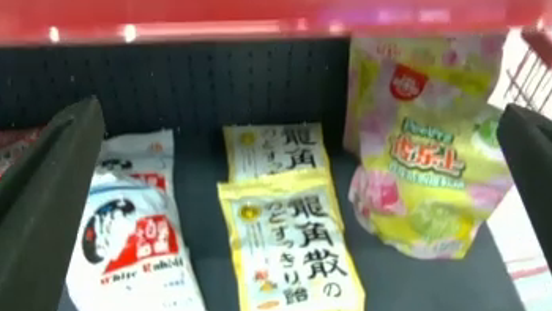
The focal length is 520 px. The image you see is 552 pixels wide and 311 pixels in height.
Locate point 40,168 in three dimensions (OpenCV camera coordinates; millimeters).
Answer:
(-47, 3, 103)

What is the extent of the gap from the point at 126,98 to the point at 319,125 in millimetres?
238

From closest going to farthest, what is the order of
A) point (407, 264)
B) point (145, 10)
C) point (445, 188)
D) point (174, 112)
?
point (145, 10) < point (445, 188) < point (407, 264) < point (174, 112)

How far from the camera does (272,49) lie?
59.1cm

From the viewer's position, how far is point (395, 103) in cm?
50.8

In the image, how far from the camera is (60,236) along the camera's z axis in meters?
0.103

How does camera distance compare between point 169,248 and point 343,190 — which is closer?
point 169,248

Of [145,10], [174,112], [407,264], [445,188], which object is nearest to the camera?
[145,10]

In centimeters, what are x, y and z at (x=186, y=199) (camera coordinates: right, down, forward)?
(-10.2, 5.1, 59.6)

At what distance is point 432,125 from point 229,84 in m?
0.246

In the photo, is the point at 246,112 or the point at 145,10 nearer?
the point at 145,10

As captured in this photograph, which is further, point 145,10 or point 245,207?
point 245,207

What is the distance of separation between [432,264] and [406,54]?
0.735 ft

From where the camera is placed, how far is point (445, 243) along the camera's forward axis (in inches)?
21.60

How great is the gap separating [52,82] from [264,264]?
1.048 feet

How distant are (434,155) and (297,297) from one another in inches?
7.34

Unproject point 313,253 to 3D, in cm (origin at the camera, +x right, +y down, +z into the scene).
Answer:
(3.7, 9.9, 53.3)

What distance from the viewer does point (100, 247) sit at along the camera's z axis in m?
0.504

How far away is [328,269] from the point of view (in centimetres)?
52.2

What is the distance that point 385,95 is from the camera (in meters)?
0.512

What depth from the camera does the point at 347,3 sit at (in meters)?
0.225

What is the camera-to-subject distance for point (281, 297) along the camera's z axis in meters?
0.501
